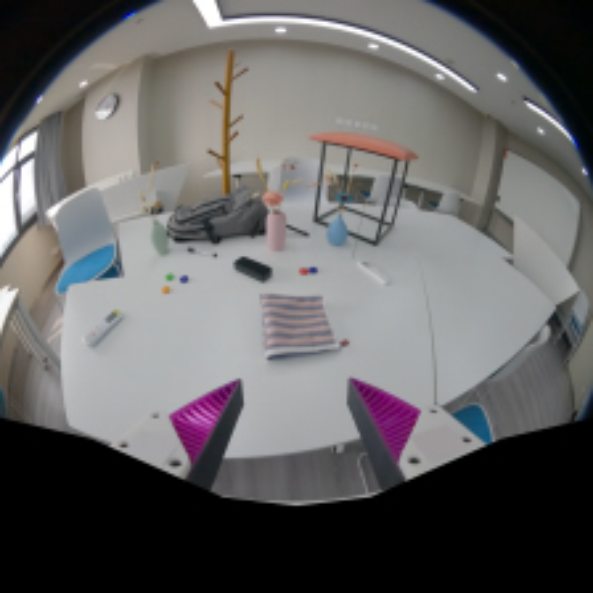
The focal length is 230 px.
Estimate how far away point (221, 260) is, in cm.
81.8
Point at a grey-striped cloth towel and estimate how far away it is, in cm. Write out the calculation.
Pixel: (292, 326)
Edge pixels: (264, 327), (327, 318)
Size in the image = sqrt((327 - 264)^2 + (327 - 318)^2) = 64 px
Physical size: about 16.7 cm
Depth = focal length * physical size / size in the image = 230 * 16.7 / 64 = 60.0 cm
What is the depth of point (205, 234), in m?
0.888
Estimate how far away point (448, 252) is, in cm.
106.1
